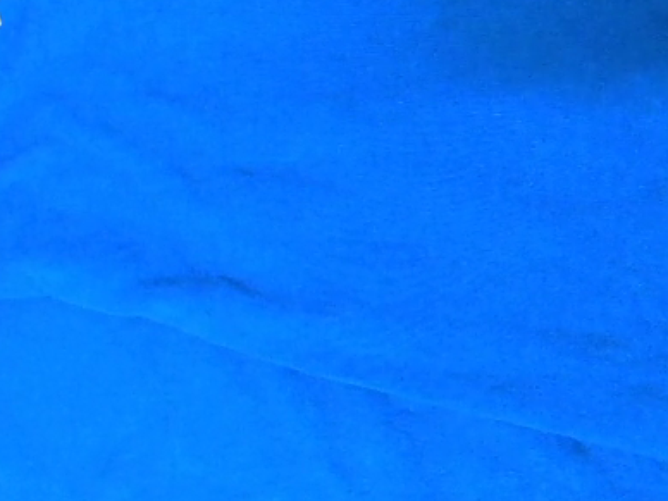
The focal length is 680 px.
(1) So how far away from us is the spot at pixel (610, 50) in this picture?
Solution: 5.8 inches
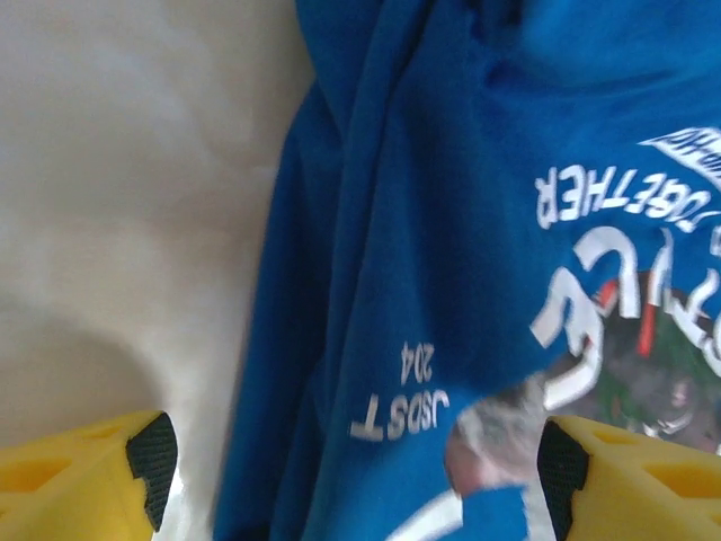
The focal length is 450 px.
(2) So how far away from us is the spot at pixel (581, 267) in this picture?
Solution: 4.5 inches
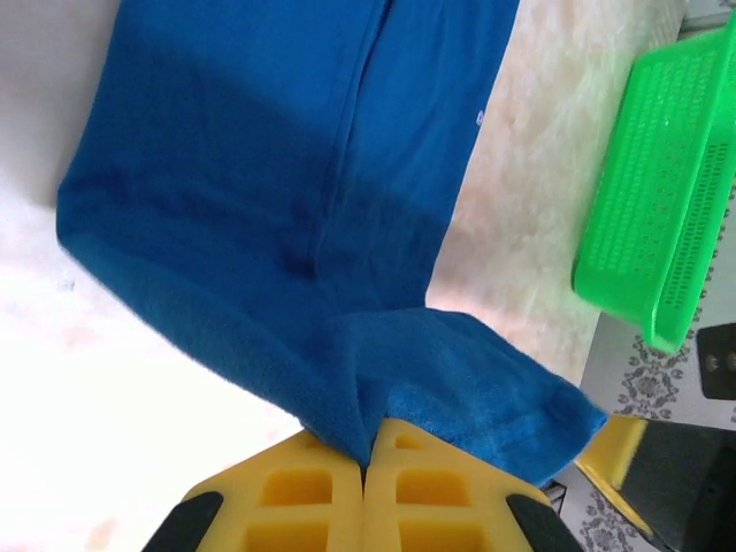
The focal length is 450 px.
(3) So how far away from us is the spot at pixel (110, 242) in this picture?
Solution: 6.6 inches
